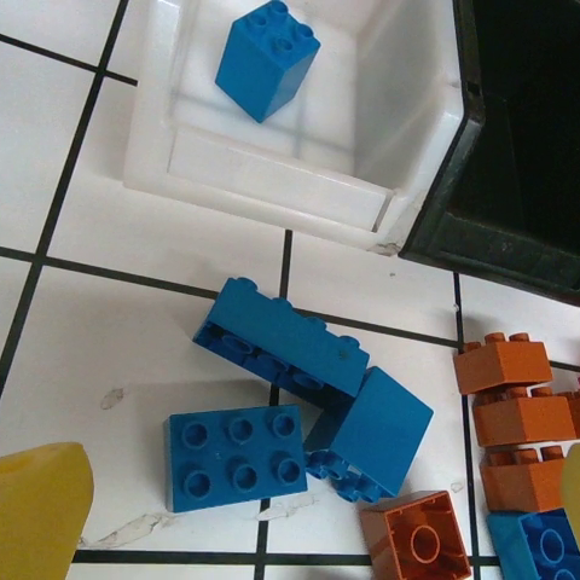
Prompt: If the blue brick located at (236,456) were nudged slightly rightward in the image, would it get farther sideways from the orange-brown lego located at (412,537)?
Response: no

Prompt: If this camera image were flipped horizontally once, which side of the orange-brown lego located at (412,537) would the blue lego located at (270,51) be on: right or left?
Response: right

